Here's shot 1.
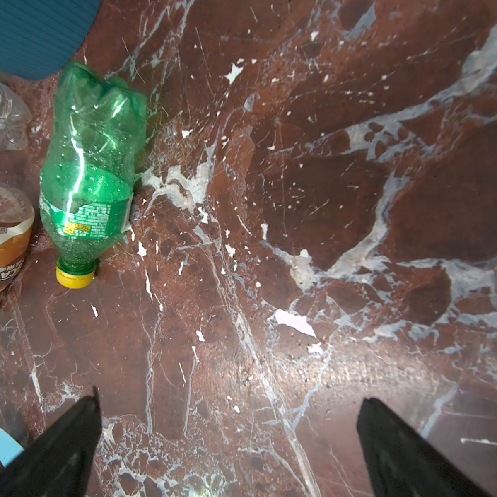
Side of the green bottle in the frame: left.
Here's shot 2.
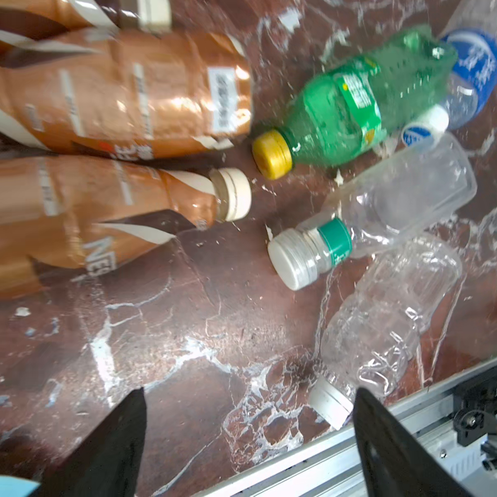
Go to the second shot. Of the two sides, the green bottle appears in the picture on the right.
